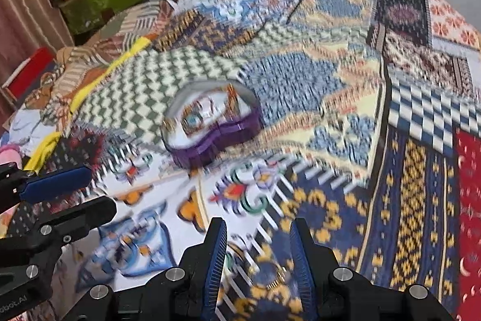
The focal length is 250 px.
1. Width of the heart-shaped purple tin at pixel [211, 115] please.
99 mm
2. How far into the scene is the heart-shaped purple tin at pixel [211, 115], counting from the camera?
250 mm
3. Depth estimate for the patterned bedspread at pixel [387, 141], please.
198 mm
